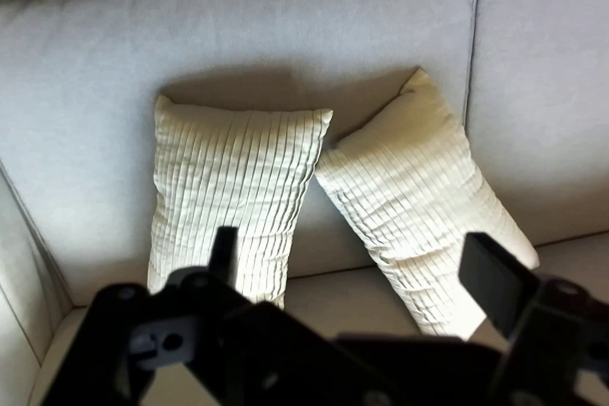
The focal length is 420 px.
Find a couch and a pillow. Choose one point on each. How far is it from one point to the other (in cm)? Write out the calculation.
Couch: at (34, 83), depth ≈ 69.2 cm
Pillow: at (406, 187), depth ≈ 65.7 cm
Offset in the image plane ≈ 62.8 cm
Depth offset = 69.2 - 65.7 = 3.5 cm
Distance = √(offset in the image plane² + depth offset²) = √(62.8² + 3.5²) = 62.9 cm
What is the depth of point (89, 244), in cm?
82.8
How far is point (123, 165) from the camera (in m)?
0.760
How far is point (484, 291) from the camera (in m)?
0.143
